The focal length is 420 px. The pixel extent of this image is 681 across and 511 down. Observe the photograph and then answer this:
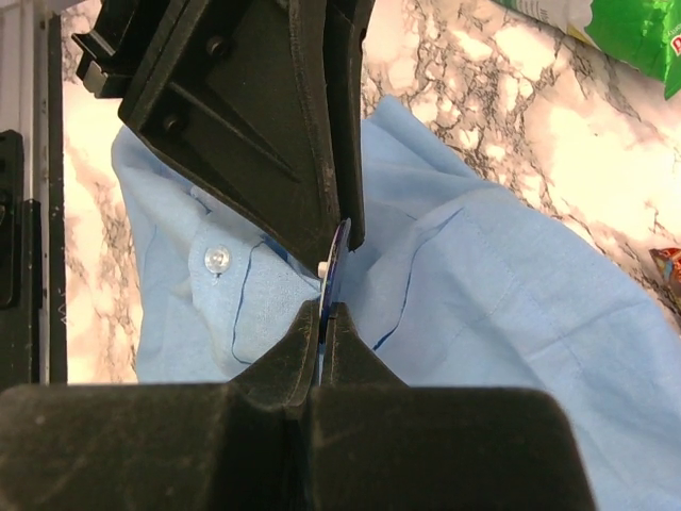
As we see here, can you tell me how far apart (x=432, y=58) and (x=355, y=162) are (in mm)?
253

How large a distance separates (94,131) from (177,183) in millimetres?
274

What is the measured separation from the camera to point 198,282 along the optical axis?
0.188 metres

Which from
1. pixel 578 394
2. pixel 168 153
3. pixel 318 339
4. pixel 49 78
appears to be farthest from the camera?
pixel 49 78

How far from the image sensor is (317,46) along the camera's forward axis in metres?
0.119

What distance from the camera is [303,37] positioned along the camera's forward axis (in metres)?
0.113

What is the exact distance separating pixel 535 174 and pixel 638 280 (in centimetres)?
10.3

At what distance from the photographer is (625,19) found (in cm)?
27.1

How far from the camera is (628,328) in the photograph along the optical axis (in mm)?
215

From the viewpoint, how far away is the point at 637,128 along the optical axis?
30.8 cm

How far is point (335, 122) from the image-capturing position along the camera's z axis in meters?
0.159

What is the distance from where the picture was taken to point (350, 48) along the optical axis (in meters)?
0.148

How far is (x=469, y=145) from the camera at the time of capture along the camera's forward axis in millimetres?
334

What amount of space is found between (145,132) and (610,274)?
0.739ft

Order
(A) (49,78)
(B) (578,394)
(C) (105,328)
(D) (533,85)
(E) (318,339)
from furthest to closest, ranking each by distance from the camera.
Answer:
(A) (49,78) → (C) (105,328) → (D) (533,85) → (B) (578,394) → (E) (318,339)

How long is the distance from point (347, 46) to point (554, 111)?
246 millimetres

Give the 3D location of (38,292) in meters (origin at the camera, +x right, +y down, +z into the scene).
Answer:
(-0.293, 0.033, 0.398)

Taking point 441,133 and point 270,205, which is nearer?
point 270,205

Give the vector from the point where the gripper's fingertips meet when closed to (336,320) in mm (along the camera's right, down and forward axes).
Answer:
(4, -1, -26)

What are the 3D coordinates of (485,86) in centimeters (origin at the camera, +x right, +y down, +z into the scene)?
(11.8, -14.2, 34.4)

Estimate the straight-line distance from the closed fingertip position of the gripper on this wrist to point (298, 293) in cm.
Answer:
2.5

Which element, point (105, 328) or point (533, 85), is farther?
point (105, 328)

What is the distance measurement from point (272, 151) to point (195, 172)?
0.092ft

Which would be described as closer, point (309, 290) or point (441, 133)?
point (309, 290)

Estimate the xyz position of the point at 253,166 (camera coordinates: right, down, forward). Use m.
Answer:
(-0.030, -0.030, 0.140)

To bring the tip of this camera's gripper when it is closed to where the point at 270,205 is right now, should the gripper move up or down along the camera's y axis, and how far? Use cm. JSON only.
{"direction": "up", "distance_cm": 3.7}

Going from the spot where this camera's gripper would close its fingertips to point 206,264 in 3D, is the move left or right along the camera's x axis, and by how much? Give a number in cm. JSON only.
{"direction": "left", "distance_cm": 5.5}
